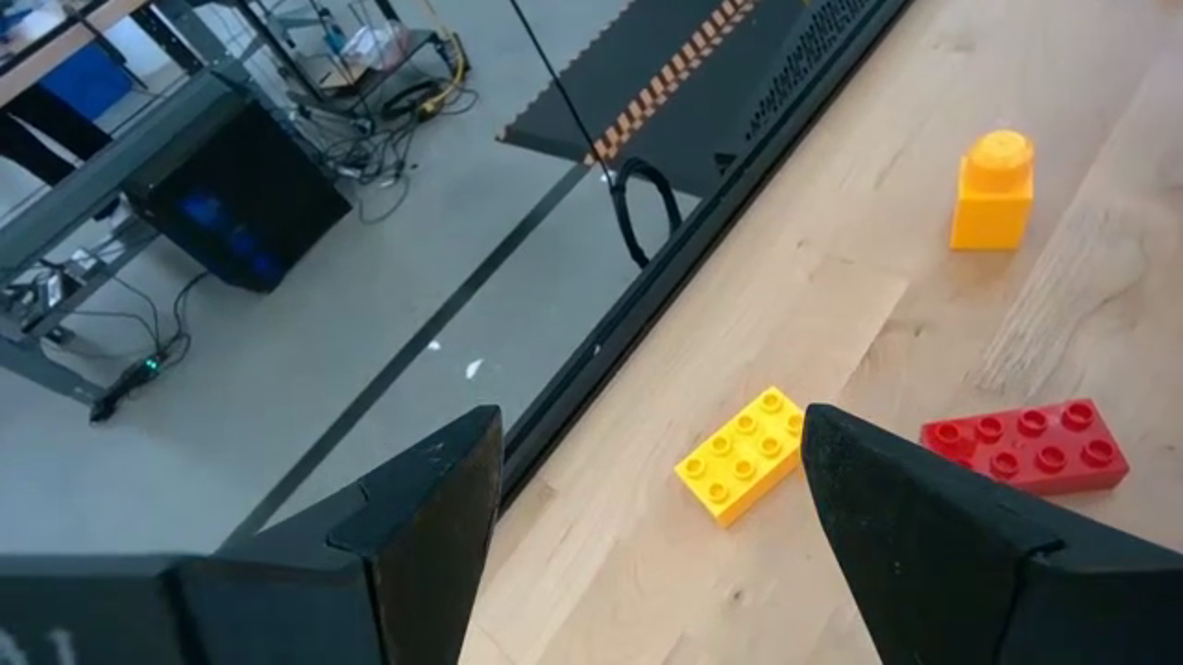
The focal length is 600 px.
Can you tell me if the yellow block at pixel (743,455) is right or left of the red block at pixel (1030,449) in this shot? left
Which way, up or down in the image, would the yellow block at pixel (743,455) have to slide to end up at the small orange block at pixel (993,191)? up
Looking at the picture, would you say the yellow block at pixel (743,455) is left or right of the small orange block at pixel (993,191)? left
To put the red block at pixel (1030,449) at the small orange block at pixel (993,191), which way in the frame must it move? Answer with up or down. up
